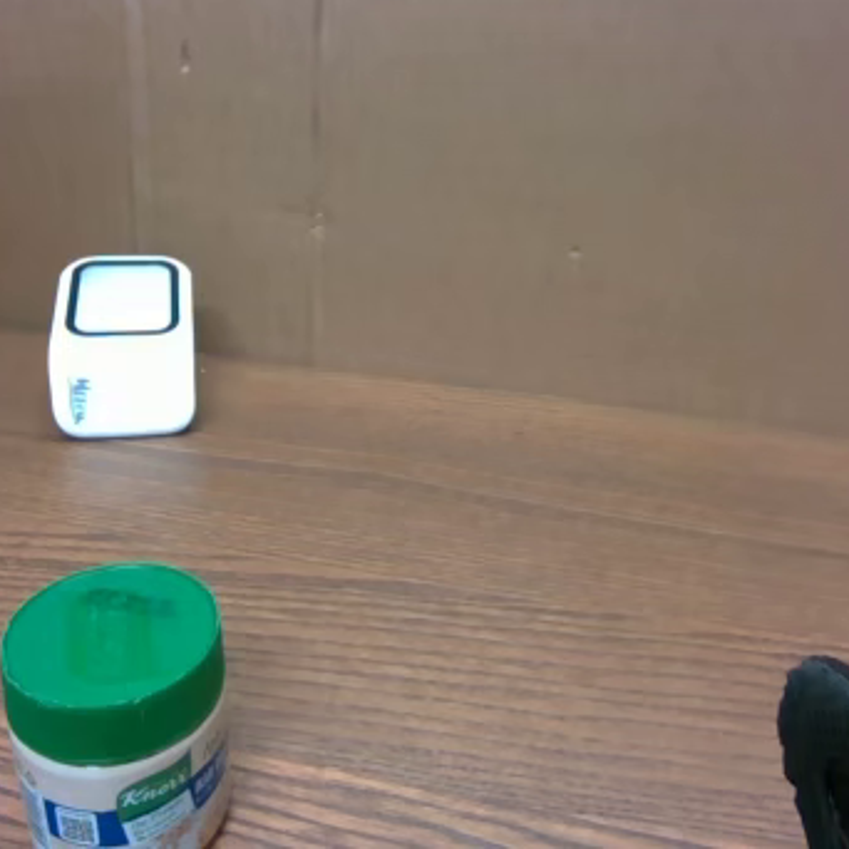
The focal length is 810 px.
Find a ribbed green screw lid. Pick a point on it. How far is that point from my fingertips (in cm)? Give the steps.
Where the fingertips would meet: pixel (395, 694), depth: about 9.5 cm
Ribbed green screw lid: pixel (115, 636), depth: about 24.7 cm
Ahead = object depth - fingertip depth = 24.7 - 9.5 = 15.2 cm
Right of the fingertips: about -8.6 cm
Down from the fingertips: about 3.8 cm
Straight-line distance = sqrt(ahead^2 + right^2 + down^2) = sqrt(15.2^2 + (-8.6)^2 + 3.8^2) = 17.9 cm
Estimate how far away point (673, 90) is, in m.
0.53
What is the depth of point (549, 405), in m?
0.62
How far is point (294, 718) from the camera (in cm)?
32.8
